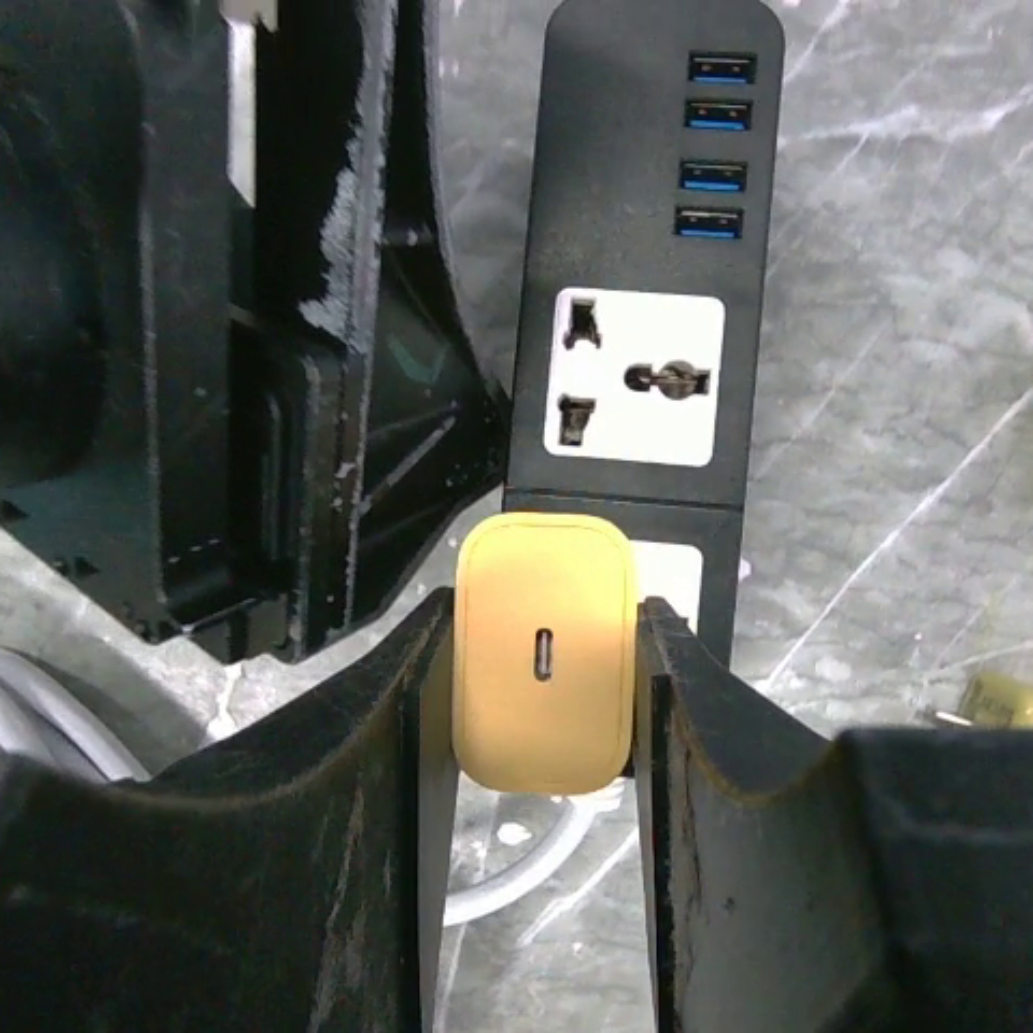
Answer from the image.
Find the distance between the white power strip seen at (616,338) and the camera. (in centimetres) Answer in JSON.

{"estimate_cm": 16.8}

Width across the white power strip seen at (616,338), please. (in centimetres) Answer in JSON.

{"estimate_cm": 3.3}

